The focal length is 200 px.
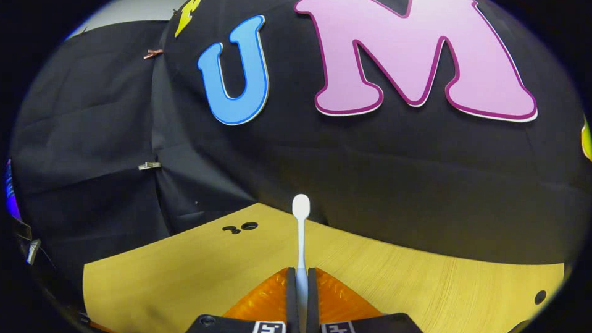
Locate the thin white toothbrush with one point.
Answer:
(300,231)

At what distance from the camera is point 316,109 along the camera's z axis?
0.35m

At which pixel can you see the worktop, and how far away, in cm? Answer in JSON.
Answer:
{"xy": [428, 287], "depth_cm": 22.2}

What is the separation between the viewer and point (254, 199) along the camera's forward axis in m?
0.71

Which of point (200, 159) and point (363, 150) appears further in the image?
point (200, 159)

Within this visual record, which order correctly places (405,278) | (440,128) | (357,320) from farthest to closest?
(405,278)
(440,128)
(357,320)

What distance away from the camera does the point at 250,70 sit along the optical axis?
1.337 ft

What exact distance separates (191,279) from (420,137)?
53.0 cm

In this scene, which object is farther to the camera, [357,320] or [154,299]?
[154,299]

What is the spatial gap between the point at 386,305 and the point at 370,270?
0.321 ft

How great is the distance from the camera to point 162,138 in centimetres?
82.7

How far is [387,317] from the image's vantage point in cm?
5.4

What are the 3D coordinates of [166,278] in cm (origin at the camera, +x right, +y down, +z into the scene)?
(-30.4, 28.4, 31.6)

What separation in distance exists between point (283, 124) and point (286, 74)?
123 millimetres

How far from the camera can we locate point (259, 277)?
0.33 metres

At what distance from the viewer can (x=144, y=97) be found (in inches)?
29.44

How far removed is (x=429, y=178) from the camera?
0.26 m

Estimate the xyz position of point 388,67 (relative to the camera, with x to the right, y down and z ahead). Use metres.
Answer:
(0.133, -0.167, 0.234)

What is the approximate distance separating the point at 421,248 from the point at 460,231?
10.1 cm
